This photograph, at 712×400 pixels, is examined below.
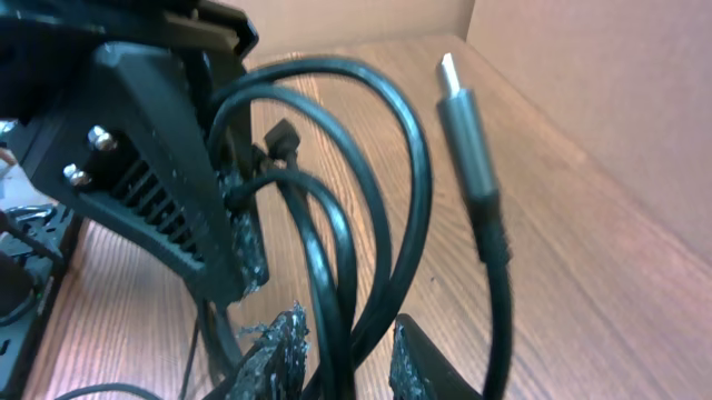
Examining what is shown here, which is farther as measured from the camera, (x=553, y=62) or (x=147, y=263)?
(x=553, y=62)

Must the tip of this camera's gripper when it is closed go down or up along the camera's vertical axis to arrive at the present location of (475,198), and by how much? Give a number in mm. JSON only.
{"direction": "up", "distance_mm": 35}

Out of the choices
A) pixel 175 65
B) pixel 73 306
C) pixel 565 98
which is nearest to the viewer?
pixel 175 65

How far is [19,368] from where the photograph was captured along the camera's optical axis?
0.336 meters

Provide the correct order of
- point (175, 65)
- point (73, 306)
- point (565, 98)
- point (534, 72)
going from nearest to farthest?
point (175, 65)
point (73, 306)
point (565, 98)
point (534, 72)

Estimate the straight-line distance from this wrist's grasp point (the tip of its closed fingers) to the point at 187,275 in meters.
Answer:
0.060

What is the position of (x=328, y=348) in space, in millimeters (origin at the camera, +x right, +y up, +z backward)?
(-6, -36, -87)

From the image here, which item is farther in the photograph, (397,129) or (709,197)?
(397,129)

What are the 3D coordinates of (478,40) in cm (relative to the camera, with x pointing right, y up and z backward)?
(28.6, 35.9, -81.6)

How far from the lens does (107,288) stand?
1.350ft

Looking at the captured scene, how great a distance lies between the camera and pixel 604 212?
480 mm

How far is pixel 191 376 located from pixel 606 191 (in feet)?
1.870

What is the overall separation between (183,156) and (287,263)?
34.5 centimetres

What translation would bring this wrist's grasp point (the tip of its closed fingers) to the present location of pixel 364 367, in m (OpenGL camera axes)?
(0.011, -0.129, -0.253)

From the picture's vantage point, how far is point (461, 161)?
72mm

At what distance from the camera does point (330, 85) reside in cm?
72.4

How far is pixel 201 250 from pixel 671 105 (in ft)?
1.845

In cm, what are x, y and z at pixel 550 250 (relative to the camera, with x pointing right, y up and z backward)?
(24.1, -6.4, -44.0)

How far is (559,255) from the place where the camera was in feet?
1.426

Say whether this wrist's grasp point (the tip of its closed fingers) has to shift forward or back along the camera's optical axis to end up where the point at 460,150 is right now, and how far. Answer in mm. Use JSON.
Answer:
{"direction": "back", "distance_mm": 23}

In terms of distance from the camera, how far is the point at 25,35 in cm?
7.9

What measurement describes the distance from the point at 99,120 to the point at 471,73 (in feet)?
2.498

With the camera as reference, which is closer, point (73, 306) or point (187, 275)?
point (187, 275)

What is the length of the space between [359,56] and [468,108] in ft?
2.637

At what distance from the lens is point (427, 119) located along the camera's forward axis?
2.091 ft

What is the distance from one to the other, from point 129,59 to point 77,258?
464 millimetres

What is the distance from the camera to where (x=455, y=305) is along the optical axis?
1.287 ft
